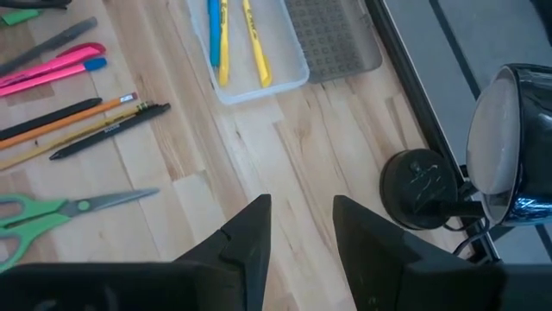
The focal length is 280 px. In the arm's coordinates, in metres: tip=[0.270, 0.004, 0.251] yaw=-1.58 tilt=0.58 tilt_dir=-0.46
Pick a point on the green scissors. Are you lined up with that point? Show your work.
Green scissors: at (43, 215)
Spot straight below the gripper: (228, 202)
Offset right in the picture ≈ -0.203 m
Offset up in the picture ≈ -0.015 m
Picture right, in the arm's axes = (cos(yaw), sin(yaw)) = (cos(-1.58), sin(-1.58)) = (-0.009, -1.000)
Picture up, in the arm's axes = (-sin(yaw), cos(yaw)) = (1.000, -0.009)
Move = offset right × picture right + offset up × picture up = -0.203 × (-0.009, -1.000) + (-0.015) × (1.000, -0.009) = (-0.013, 0.203) m
Goal = tip + move = (0.270, 0.004) + (-0.013, 0.203) = (0.257, 0.207) m
Distance to move = √((-0.013)² + 0.203²) = 0.203 m
Lined up (within 0.02 m)? 0.203 ≥ 0.02, so no
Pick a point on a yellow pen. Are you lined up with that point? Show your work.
Yellow pen: at (263, 66)
Spot straight below the gripper: (228, 202)
Offset right in the picture ≈ 0.042 m
Offset up in the picture ≈ 0.192 m
Picture right, in the arm's axes = (cos(yaw), sin(yaw)) = (cos(-1.58), sin(-1.58)) = (-0.009, -1.000)
Picture up, in the arm's axes = (-sin(yaw), cos(yaw)) = (1.000, -0.009)
Move = offset right × picture right + offset up × picture up = 0.042 × (-0.009, -1.000) + 0.192 × (1.000, -0.009) = (0.192, -0.044) m
Goal = tip + move = (0.270, 0.004) + (0.192, -0.044) = (0.462, -0.040) m
Distance to move = √(0.192² + (-0.044)²) = 0.197 m
Lined up (within 0.02 m)? 0.197 ≥ 0.02, so no
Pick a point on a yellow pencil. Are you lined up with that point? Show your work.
Yellow pencil: at (129, 112)
Spot straight below the gripper: (228, 202)
Offset right in the picture ≈ -0.127 m
Offset up in the picture ≈ 0.111 m
Picture right, in the arm's axes = (cos(yaw), sin(yaw)) = (cos(-1.58), sin(-1.58)) = (-0.009, -1.000)
Picture up, in the arm's axes = (-sin(yaw), cos(yaw)) = (1.000, -0.009)
Move = offset right × picture right + offset up × picture up = -0.127 × (-0.009, -1.000) + 0.111 × (1.000, -0.009) = (0.112, 0.126) m
Goal = tip + move = (0.270, 0.004) + (0.112, 0.126) = (0.382, 0.130) m
Distance to move = √(0.112² + 0.126²) = 0.169 m
Lined up (within 0.02 m)? 0.169 ≥ 0.02, so no
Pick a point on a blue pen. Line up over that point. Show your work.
Blue pen: at (216, 63)
Spot straight below the gripper: (228, 202)
Offset right in the picture ≈ -0.024 m
Offset up in the picture ≈ 0.189 m
Picture right, in the arm's axes = (cos(yaw), sin(yaw)) = (cos(-1.58), sin(-1.58)) = (-0.009, -1.000)
Picture up, in the arm's axes = (-sin(yaw), cos(yaw)) = (1.000, -0.009)
Move = offset right × picture right + offset up × picture up = -0.024 × (-0.009, -1.000) + 0.189 × (1.000, -0.009) = (0.189, 0.022) m
Goal = tip + move = (0.270, 0.004) + (0.189, 0.022) = (0.459, 0.026) m
Distance to move = √(0.189² + 0.022²) = 0.190 m
Lined up before the move (within 0.02 m)? 0.190 ≥ 0.02, so no
